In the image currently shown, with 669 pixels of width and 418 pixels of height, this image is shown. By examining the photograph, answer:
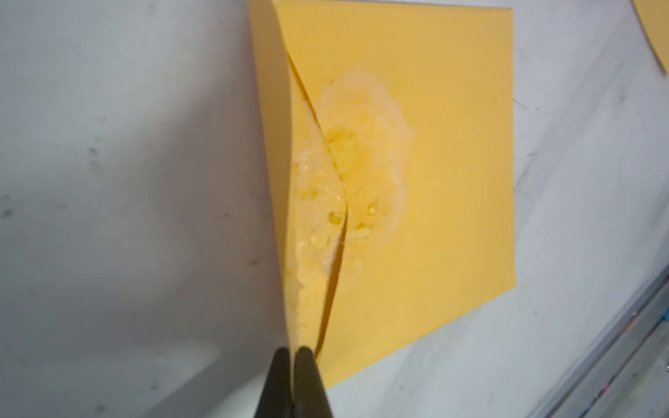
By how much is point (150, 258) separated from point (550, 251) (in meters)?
0.18

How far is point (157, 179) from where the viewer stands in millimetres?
78

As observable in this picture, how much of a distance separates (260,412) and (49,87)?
8.1cm

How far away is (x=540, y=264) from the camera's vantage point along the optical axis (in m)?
0.18

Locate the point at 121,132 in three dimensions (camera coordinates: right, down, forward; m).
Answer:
(-0.051, -0.017, 0.072)

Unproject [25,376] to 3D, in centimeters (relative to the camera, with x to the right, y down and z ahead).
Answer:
(-7.4, 3.7, 7.2)

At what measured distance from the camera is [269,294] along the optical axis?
102 millimetres

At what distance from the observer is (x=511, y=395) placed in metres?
0.19

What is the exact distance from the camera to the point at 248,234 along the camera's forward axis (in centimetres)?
9.4

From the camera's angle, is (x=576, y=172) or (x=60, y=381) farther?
(x=576, y=172)

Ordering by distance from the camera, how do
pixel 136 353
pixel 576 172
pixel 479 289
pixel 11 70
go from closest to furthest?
pixel 11 70 → pixel 136 353 → pixel 479 289 → pixel 576 172

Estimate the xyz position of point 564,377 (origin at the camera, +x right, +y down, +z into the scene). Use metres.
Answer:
(0.132, 0.091, 0.217)

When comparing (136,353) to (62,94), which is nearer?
(62,94)

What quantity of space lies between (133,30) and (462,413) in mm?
192

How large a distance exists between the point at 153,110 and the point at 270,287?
2.29 inches

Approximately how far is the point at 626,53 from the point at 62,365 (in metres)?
0.27

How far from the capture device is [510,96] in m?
0.14

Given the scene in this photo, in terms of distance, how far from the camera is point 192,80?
7.7 cm

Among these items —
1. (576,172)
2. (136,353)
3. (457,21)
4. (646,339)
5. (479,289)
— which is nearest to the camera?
(136,353)

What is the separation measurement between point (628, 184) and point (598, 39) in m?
0.09

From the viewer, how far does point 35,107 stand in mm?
62

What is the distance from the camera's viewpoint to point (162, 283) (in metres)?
0.08

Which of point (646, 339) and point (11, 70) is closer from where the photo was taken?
point (11, 70)
